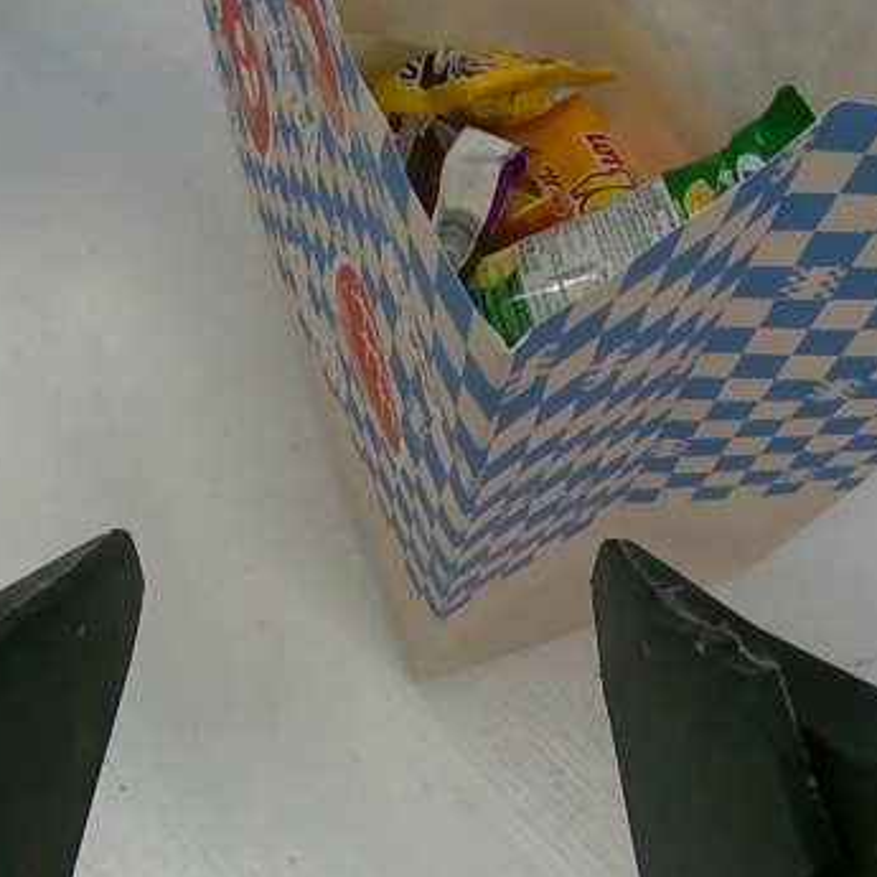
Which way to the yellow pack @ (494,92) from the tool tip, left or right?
right
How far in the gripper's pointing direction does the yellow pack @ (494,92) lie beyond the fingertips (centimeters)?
26.8 cm
